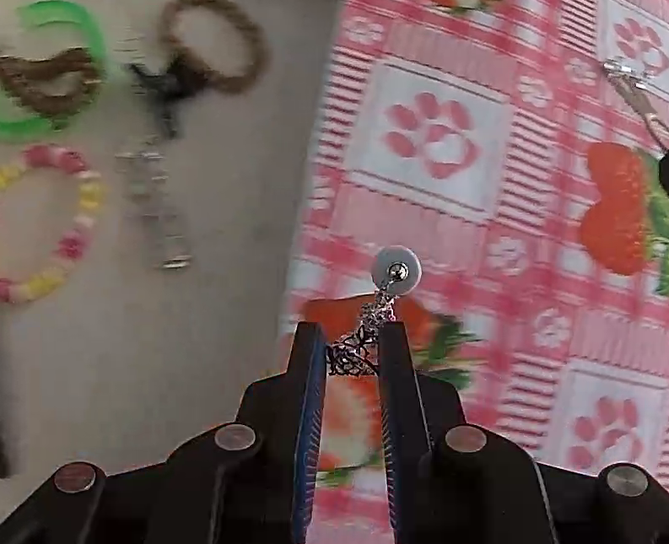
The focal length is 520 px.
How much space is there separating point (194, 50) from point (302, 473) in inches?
8.40

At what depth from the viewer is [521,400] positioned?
22.5 centimetres

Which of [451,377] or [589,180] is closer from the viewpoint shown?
[451,377]

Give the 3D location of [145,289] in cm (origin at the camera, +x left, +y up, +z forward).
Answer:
(7.8, -0.9, 20.7)

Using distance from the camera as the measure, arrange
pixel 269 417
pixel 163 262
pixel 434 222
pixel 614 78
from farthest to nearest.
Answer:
pixel 614 78 > pixel 434 222 > pixel 163 262 > pixel 269 417

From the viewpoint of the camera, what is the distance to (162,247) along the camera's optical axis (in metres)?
0.211

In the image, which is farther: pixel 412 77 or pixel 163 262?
pixel 412 77

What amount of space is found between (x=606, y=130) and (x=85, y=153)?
27.2 cm

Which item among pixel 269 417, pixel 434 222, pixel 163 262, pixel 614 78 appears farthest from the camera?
pixel 614 78

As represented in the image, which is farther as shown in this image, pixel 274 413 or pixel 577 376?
pixel 577 376

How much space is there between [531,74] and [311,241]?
153 mm

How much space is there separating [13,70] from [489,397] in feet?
0.850

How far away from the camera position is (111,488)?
0.244 feet

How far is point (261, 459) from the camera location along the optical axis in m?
0.079

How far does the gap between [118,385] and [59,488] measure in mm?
140

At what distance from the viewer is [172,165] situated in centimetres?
21.8

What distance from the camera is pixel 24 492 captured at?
0.602ft

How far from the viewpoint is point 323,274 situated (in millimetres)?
224

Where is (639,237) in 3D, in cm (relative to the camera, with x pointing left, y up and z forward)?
(-16.5, 1.4, 24.7)

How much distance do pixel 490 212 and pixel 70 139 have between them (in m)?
0.201

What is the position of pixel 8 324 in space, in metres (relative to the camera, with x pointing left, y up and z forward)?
(0.142, -0.027, 0.195)

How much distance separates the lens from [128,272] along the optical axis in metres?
0.207

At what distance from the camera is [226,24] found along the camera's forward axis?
0.233 m
